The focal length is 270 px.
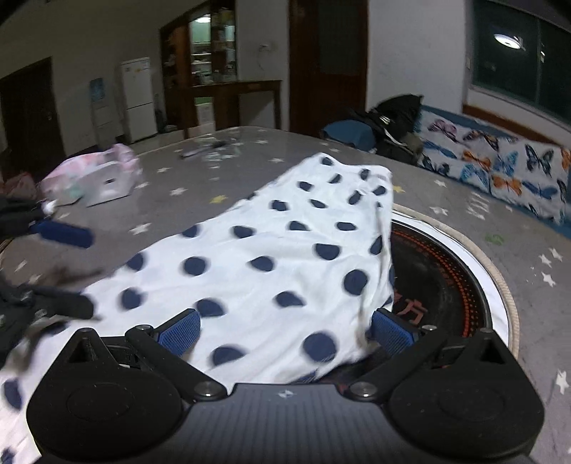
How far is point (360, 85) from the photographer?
1.828 metres

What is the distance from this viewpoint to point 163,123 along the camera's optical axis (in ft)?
13.096

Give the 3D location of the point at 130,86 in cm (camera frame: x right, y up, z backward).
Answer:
(-237.3, 245.5, -301.0)

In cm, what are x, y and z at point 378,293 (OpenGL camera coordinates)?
(6.7, -3.4, -18.1)

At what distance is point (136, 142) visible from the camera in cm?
356.6

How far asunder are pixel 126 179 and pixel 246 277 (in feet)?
0.925

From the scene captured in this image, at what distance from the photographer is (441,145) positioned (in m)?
1.380

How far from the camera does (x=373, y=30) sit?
1465 mm

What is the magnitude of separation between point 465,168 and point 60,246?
1754 millimetres

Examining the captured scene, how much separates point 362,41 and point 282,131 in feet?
5.812

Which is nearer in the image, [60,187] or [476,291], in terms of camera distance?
[476,291]

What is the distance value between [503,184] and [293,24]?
7.340ft

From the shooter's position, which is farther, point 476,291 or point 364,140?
point 364,140

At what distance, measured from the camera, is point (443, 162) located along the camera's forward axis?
1322mm

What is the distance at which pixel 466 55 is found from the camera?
1182 millimetres

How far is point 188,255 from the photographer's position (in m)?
0.216

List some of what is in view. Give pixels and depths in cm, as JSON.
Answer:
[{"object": "round hotplate", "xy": [445, 271], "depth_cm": 22.9}]

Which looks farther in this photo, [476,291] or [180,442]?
[476,291]
